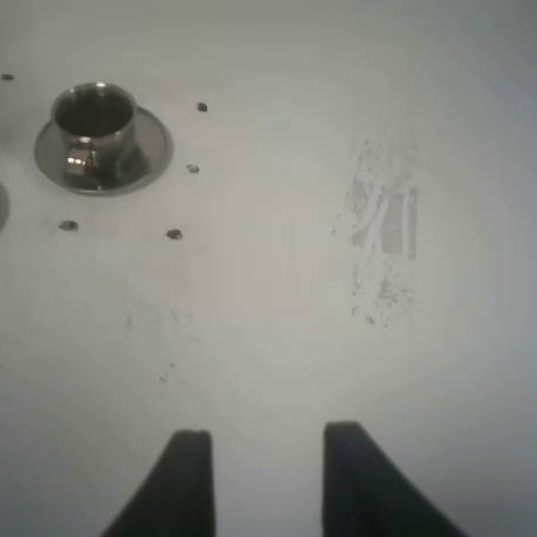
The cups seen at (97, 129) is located 39 centimetres from the end effector's fingertips.
